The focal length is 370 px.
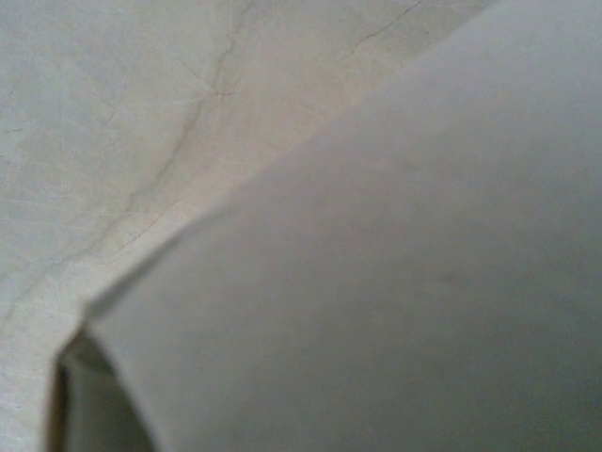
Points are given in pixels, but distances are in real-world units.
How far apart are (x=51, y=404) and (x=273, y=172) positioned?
0.577 ft

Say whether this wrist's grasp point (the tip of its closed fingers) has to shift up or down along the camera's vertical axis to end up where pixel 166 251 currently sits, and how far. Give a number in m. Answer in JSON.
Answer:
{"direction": "up", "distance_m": 0.023}

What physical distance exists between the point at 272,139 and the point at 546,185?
0.140 metres

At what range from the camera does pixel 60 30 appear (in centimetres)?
18.7

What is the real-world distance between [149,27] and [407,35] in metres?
0.132

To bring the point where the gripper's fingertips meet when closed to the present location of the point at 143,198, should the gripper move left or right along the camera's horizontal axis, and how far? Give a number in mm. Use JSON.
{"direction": "left", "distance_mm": 81}

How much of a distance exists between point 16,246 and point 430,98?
23.2cm

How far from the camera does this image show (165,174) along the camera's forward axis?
19.2cm

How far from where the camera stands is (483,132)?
0.613 ft

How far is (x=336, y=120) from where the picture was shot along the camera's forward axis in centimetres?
18.9

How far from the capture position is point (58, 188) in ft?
0.633

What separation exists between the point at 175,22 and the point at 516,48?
0.175 metres

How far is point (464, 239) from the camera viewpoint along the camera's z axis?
17.6cm

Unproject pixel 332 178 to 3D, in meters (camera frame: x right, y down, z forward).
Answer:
(0.018, -0.024, 0.186)

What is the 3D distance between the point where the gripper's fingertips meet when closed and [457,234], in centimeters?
11.7

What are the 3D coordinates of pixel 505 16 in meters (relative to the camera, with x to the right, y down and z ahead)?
(0.107, -0.107, 0.186)

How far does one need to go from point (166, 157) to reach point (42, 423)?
162mm

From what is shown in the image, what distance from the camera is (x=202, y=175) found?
0.629 ft

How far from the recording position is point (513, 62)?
0.187 metres

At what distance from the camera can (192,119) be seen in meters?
0.190

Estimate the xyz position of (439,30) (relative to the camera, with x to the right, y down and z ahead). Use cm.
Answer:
(7.3, -10.0, 18.6)

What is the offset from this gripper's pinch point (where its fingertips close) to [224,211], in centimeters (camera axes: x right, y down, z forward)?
(-3.7, -4.3, 9.3)
